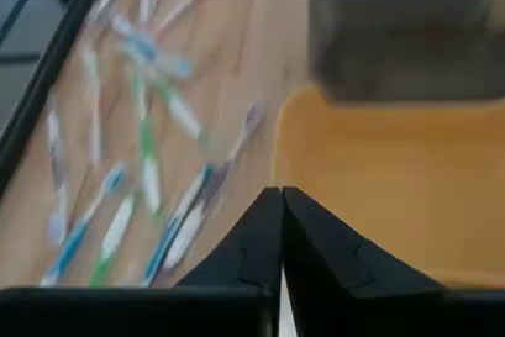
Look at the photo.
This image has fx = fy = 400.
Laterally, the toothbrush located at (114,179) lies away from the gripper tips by 15.3 centimeters left.
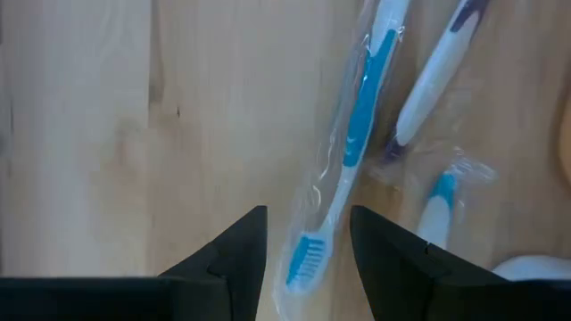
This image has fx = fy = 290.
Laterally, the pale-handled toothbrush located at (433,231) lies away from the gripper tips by 5.8 centimeters right.
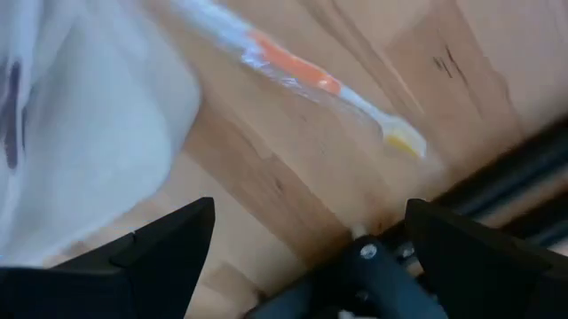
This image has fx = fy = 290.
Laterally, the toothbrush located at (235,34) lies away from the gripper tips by 3.8 centimeters left.
